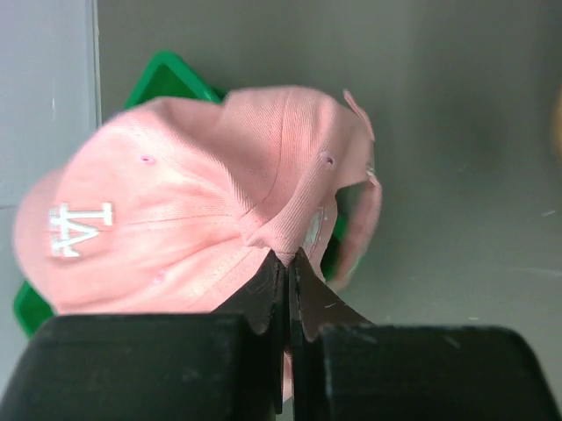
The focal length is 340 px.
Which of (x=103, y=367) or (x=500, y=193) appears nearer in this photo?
(x=103, y=367)

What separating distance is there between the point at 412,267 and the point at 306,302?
0.221 m

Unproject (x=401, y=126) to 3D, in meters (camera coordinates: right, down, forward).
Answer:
(0.094, -0.069, 0.277)

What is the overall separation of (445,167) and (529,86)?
77mm

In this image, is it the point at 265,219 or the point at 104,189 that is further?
the point at 104,189

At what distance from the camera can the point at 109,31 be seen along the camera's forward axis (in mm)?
404

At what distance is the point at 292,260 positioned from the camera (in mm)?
124

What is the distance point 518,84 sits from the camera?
0.798ft

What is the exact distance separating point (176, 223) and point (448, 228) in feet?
0.673

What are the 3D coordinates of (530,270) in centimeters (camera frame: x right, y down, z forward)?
(17.9, 4.4, 24.8)

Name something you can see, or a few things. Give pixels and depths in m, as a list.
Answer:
- tray (168, 74): 0.305 m
- pink cap (194, 202): 0.179 m

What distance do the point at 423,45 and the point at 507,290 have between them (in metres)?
0.199

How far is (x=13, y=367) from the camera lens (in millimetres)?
420

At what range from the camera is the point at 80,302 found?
0.201m

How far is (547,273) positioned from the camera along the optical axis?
24.4 cm

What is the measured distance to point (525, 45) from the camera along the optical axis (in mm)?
240

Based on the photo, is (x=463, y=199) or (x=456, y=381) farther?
(x=463, y=199)

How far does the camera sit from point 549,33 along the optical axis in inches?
9.23
